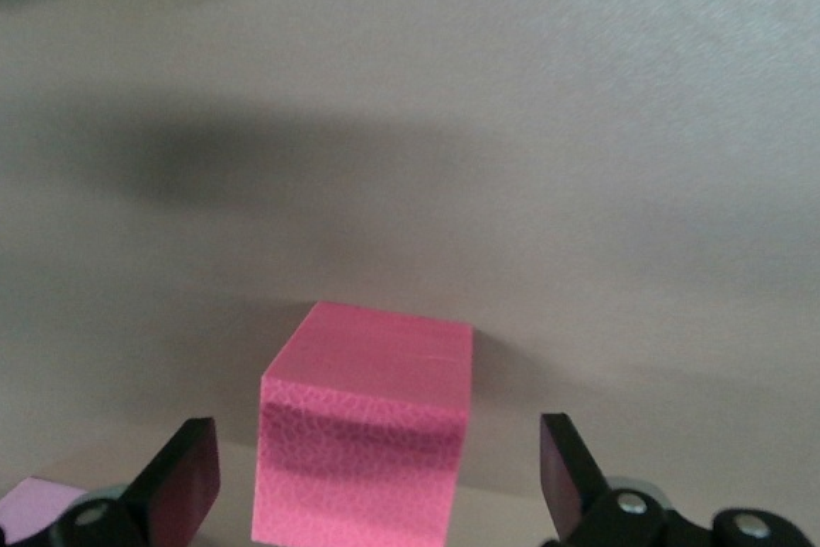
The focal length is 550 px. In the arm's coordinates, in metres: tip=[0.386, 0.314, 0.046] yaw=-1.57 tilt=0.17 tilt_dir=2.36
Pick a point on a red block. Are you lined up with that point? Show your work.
Red block: pixel (364, 441)
Where the gripper would land: (380, 423)
Error right in the picture ≈ -0.003 m
Error up in the picture ≈ -0.002 m
Picture right, in the arm's axes = (cos(yaw), sin(yaw)) = (cos(-1.57), sin(-1.57)) = (0.001, -1.000)
Picture up, in the arm's axes = (-sin(yaw), cos(yaw)) = (1.000, 0.001)
Move = error right × picture right + error up × picture up = -0.003 × (0.001, -1.000) + (-0.002) × (1.000, 0.001) = (-0.002, 0.003) m
Target = tip + move = (0.386, 0.314) + (-0.002, 0.003) = (0.384, 0.317) m
Distance to move = √((-0.002)² + 0.003²) = 0.004 m
Lined up (within 0.02 m)? 0.004 < 0.02, so yes
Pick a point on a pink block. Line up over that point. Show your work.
Pink block: pixel (31, 505)
Where the gripper would land: (380, 423)
Error right in the picture ≈ -0.165 m
Error up in the picture ≈ -0.079 m
Picture right, in the arm's axes = (cos(yaw), sin(yaw)) = (cos(-1.57), sin(-1.57)) = (0.001, -1.000)
Picture up, in the arm's axes = (-sin(yaw), cos(yaw)) = (1.000, 0.001)
Move = error right × picture right + error up × picture up = -0.165 × (0.001, -1.000) + (-0.079) × (1.000, 0.001) = (-0.079, 0.165) m
Target = tip + move = (0.386, 0.314) + (-0.079, 0.165) = (0.307, 0.479) m
Distance to move = √((-0.079)² + 0.165²) = 0.183 m
Lined up before moving (within 0.02 m)? 0.183 ≥ 0.02, so no
